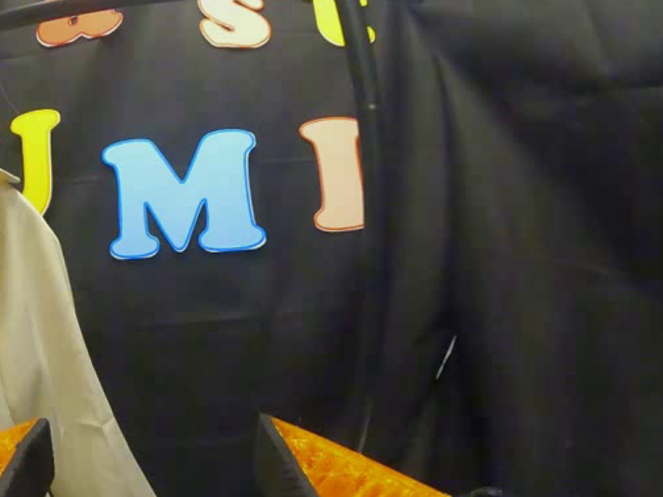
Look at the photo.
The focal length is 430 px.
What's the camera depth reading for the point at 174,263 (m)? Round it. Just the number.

0.87

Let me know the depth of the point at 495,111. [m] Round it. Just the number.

0.86

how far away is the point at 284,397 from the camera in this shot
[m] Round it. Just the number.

1.00

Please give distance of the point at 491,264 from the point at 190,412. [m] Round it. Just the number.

0.81

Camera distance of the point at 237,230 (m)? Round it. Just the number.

0.91

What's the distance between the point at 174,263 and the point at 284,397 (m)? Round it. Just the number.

0.48

